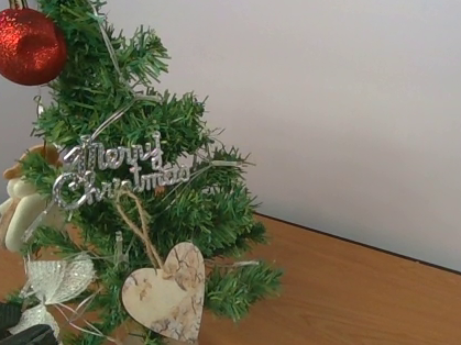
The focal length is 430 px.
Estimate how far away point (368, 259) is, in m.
0.71
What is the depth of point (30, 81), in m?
0.28
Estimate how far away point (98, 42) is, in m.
0.31
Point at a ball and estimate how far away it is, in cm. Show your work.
Location: (22, 42)
Edge pixels: (9, 78), (41, 13)
Size in the image = sqrt((41 - 9)^2 + (78 - 13)^2) = 72 px
Actual size ≈ 4.7 cm
Distance from the camera = focal length * actual size / size in the image = 430 * 4.7 / 72 = 28.1 cm
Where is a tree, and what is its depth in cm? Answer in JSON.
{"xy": [208, 211], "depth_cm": 34.9}
